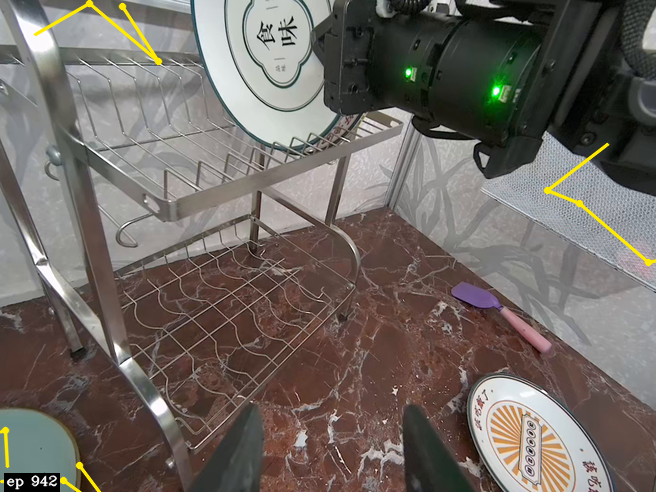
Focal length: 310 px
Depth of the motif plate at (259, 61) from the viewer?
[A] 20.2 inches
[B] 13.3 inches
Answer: [B] 13.3 inches
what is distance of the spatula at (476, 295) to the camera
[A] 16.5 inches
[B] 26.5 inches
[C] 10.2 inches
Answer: [B] 26.5 inches
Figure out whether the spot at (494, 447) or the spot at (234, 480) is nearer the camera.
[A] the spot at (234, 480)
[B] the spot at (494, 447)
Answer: [A] the spot at (234, 480)
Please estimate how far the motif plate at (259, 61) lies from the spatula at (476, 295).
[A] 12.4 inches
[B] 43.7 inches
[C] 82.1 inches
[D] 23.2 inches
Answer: [D] 23.2 inches
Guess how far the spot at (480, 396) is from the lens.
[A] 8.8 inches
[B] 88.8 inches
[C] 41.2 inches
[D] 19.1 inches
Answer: [D] 19.1 inches
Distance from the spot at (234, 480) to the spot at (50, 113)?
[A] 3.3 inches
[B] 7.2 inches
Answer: [B] 7.2 inches
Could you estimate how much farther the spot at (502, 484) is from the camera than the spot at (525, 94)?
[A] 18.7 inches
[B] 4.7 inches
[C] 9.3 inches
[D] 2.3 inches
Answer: [C] 9.3 inches
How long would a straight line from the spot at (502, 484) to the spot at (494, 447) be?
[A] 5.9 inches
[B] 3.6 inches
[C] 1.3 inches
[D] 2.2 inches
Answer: [D] 2.2 inches
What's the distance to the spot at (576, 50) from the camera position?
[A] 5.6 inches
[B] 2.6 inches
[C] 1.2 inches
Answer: [A] 5.6 inches
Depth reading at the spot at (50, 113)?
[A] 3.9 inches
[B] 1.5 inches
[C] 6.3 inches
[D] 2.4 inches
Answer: [C] 6.3 inches
